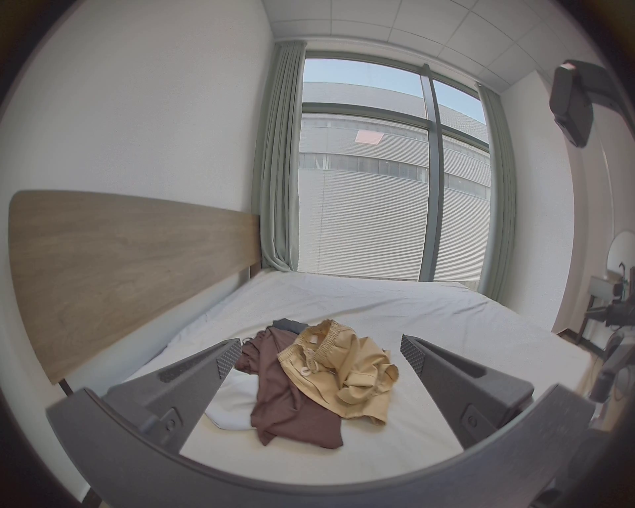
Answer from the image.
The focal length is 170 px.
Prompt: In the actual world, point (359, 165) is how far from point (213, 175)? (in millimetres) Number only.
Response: 1247

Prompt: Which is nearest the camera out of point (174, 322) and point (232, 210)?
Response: point (174, 322)

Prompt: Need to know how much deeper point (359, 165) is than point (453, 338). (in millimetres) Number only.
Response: 895

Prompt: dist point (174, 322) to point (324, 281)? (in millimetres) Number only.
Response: 998

